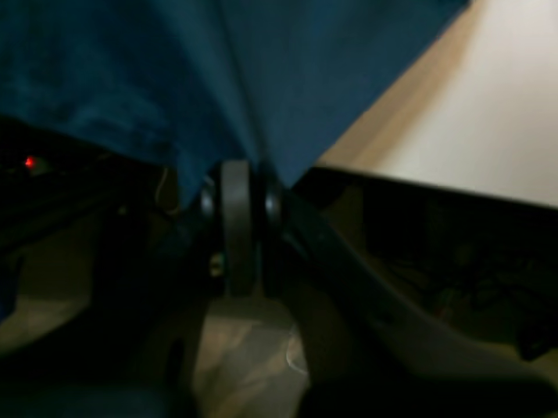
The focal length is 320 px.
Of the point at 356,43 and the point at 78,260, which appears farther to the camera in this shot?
the point at 78,260

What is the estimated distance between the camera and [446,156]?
18.0 centimetres

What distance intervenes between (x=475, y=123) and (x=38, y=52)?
21.4 cm

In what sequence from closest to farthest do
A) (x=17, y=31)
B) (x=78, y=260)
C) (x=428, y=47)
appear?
(x=17, y=31) < (x=428, y=47) < (x=78, y=260)

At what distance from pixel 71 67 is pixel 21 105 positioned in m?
0.027

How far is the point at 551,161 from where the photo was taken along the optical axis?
19.7 cm

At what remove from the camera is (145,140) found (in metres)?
0.135

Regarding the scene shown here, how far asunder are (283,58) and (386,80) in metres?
0.050

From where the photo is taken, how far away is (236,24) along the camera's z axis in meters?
0.138

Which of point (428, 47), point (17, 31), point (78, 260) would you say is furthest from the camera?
point (78, 260)

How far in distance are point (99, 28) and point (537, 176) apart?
242 millimetres

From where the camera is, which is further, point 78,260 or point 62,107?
point 78,260

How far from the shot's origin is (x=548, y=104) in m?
0.190

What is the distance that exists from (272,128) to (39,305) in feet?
2.986

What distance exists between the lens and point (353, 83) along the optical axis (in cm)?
15.1

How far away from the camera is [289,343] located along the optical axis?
3.258 ft

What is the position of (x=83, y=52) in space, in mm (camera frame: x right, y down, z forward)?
(-81, -65, 125)

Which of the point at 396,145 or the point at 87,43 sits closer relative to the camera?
the point at 87,43

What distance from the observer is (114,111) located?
0.428ft

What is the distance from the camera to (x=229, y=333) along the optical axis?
935mm

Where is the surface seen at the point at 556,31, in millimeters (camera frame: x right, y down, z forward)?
(150, -96, 182)

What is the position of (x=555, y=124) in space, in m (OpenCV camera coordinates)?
(0.157, -0.048, 0.193)
